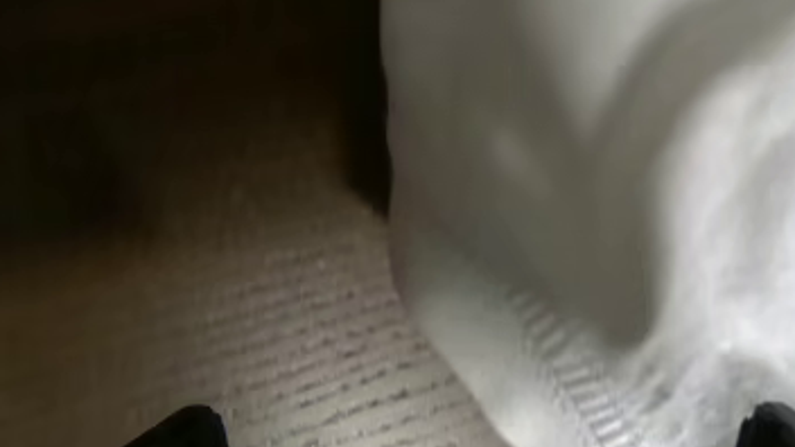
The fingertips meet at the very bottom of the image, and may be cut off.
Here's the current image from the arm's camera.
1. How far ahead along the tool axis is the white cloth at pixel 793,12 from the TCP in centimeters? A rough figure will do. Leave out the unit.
5
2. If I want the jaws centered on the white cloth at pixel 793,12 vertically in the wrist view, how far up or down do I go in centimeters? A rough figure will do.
up 5
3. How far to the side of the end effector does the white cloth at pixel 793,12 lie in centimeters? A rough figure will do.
right 5
